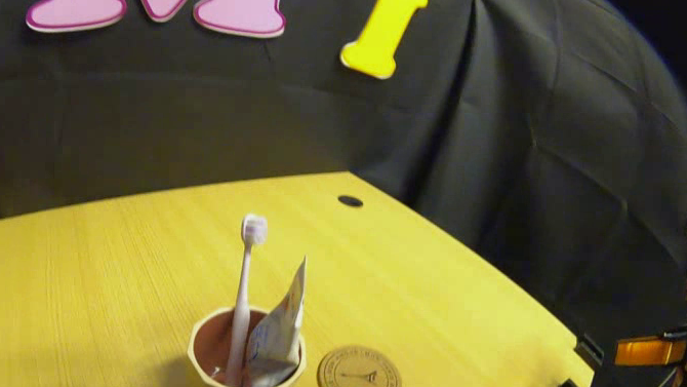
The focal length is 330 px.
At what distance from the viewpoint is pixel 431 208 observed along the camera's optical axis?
993 mm

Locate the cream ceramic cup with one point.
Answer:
(235, 386)

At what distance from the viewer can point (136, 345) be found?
21.8 centimetres

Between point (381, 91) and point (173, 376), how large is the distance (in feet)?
2.26

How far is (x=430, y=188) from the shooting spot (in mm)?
979

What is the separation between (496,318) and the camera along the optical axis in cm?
44.1

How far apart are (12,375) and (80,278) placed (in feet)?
0.51

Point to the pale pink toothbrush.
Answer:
[245,294]

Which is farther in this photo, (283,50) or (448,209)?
(448,209)

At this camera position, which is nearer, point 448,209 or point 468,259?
point 468,259

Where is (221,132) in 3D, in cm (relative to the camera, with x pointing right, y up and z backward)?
(-18.4, 11.5, -49.1)

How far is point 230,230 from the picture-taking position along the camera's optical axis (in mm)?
449

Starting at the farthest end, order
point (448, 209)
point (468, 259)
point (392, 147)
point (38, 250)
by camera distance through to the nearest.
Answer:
point (448, 209) > point (392, 147) > point (468, 259) > point (38, 250)

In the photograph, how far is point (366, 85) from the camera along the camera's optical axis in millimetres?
653

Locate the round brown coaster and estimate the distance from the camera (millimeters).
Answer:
[359, 379], 267 millimeters

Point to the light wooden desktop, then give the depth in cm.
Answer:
[19,335], 16.2 cm

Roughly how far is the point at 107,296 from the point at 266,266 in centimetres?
20.0

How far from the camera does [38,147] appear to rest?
287mm

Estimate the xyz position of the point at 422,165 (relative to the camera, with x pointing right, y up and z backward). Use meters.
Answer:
(0.240, 0.099, -0.963)

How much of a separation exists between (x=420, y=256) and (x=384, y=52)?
1.486 ft

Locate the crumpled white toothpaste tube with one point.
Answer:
[278, 335]

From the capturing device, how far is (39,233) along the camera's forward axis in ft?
0.99
